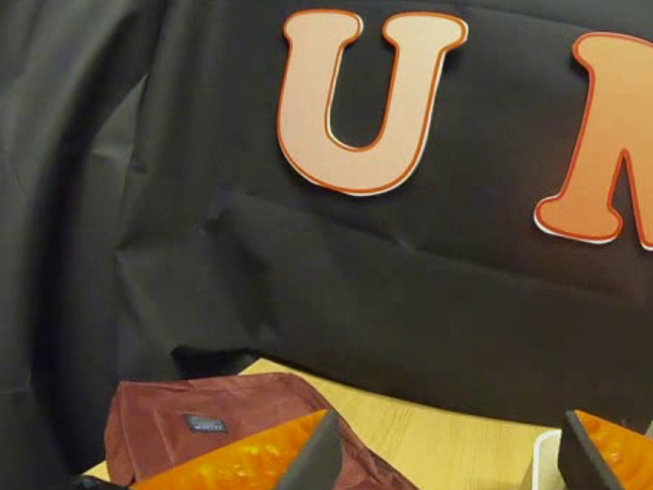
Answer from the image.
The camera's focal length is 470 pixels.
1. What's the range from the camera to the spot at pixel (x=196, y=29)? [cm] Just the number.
73.2
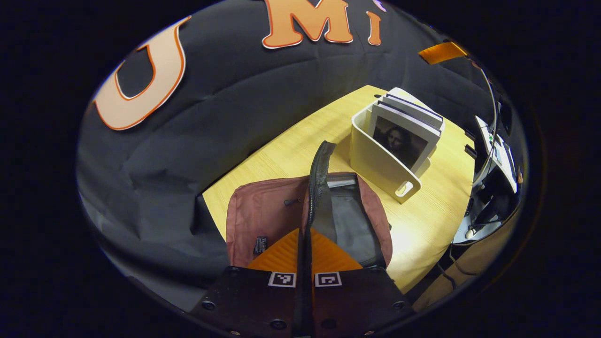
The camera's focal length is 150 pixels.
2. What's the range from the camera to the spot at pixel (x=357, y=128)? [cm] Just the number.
31.8
